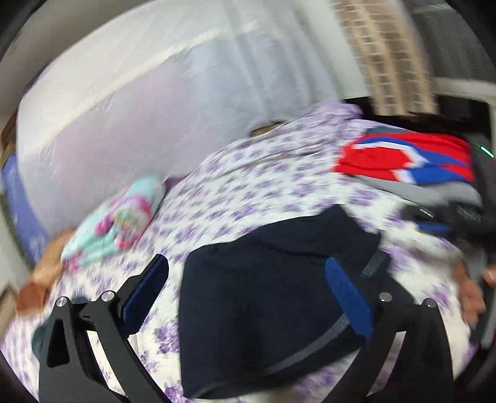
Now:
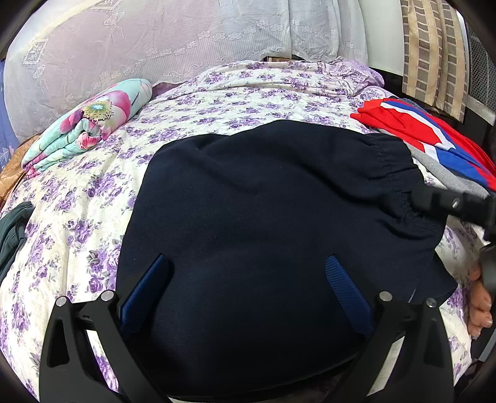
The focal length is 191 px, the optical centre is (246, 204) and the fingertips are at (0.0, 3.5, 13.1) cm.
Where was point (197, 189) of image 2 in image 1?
[221, 288]
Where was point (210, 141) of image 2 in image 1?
[221, 247]
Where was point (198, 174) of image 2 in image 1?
[220, 275]
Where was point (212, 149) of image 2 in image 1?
[224, 251]
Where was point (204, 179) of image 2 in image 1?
[225, 278]
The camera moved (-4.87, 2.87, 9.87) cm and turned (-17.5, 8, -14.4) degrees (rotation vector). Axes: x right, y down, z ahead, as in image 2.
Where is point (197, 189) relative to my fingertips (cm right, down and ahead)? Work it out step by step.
Match in image 1: (221, 288)
Lens distortion: too large to triangulate
Depth by eye ≈ 12.9 cm
Right of the camera = (x - centre x) × depth / focal length = (197 - 246) × 12.9 / 191 = -3.3 cm
Down from the camera = (y - centre y) × depth / focal length = (189 - 204) × 12.9 / 191 = -1.0 cm
From the fingertips = (right, down, depth) - fingertips = (-3.3, -1.0, 12.9) - (0.0, 3.5, 13.1) = (-3.3, -4.5, -0.2) cm
Between the fingers? no
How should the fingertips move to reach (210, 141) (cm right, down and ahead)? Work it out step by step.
Match in image 1: (221, 247)
Lens distortion: too large to triangulate
Depth by eye ≈ 15.2 cm
Right of the camera ≈ -3.0 cm
Down from the camera ≈ -5.2 cm
From the fingertips = (right, down, depth) - fingertips = (-3.0, -5.2, 15.2) - (0.0, 3.5, 13.1) = (-3.0, -8.7, 2.1) cm
Between the fingers? no
